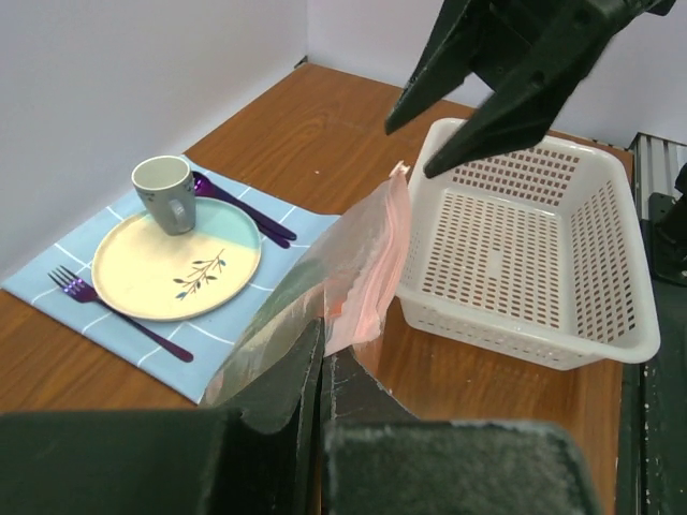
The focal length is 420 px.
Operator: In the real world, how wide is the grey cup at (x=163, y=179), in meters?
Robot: 0.063 m
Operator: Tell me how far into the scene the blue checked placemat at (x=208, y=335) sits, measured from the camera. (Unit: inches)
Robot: 18.6 in
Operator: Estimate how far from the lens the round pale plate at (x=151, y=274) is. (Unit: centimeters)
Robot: 51.7 cm
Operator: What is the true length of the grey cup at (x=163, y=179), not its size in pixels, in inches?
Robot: 4.0 in
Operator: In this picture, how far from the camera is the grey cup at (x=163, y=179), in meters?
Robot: 0.525 m
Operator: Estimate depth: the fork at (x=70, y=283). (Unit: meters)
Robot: 0.503 m
